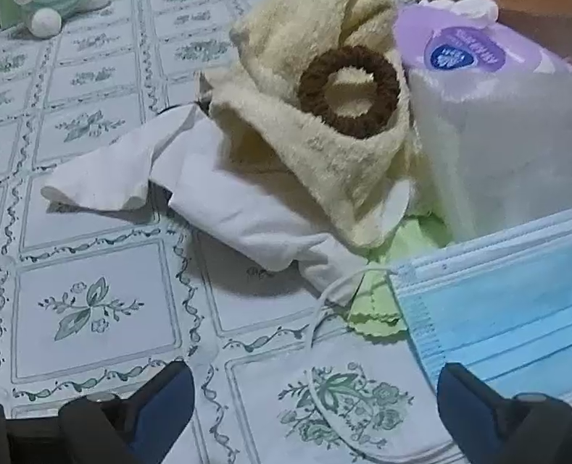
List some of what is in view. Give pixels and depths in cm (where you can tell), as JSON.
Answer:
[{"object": "purple wipes pack", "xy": [465, 45], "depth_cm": 27.8}, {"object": "white cloth", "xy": [214, 188], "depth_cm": 25.1}, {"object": "blue face mask", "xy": [554, 289], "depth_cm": 23.2}, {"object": "brown scrunchie", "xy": [349, 90], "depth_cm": 26.1}, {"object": "white mesh pouch", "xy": [541, 151]}, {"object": "yellow towel", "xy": [322, 123], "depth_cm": 24.1}]

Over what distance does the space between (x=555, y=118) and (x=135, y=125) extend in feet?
0.90

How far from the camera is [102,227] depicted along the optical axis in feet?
0.96

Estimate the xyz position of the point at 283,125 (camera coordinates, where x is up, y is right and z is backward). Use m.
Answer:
(0.047, -0.002, -0.236)

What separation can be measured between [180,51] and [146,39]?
54mm

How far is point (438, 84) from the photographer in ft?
0.81

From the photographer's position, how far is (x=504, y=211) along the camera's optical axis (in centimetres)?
25.9

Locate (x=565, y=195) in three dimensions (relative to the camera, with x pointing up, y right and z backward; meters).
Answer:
(0.020, 0.148, -0.260)

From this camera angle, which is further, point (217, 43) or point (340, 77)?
point (217, 43)

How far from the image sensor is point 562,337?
0.719ft

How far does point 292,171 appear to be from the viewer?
26.0cm

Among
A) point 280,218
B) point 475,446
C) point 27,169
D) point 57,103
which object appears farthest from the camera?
point 57,103

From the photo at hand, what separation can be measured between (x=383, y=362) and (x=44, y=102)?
34.4 centimetres

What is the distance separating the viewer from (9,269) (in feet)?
0.89

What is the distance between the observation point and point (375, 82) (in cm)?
26.3

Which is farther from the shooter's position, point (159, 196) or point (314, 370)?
point (159, 196)

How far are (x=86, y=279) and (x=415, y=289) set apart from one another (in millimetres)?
163

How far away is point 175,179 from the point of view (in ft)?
0.92
